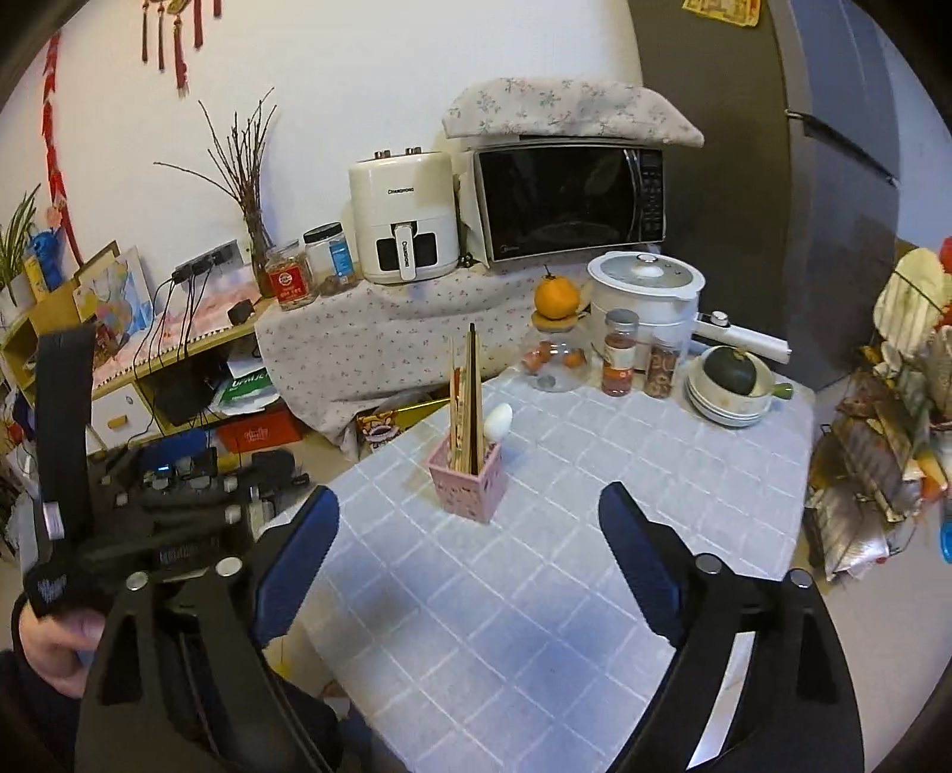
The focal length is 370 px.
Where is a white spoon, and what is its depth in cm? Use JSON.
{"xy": [497, 421], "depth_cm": 43.7}
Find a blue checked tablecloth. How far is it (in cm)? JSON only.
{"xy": [566, 565], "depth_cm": 39.9}
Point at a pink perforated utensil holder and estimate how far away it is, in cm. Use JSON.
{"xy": [469, 479], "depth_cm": 40.8}
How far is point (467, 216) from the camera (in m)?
0.76
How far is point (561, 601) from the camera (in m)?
0.36
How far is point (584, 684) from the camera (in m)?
0.28
